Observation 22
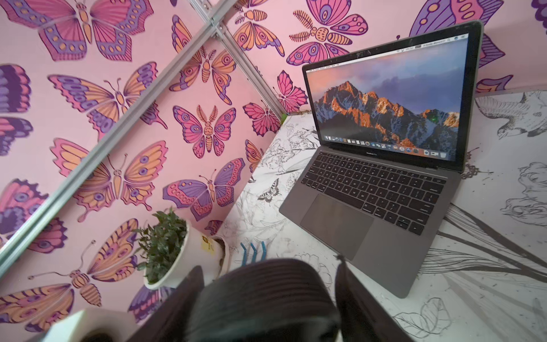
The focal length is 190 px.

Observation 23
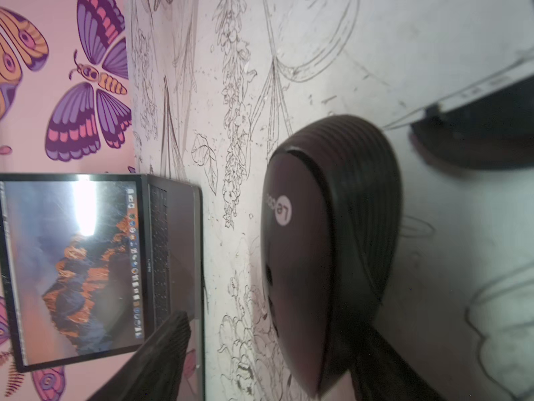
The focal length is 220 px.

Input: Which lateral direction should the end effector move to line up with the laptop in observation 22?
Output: right
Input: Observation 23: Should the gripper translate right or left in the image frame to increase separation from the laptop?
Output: right
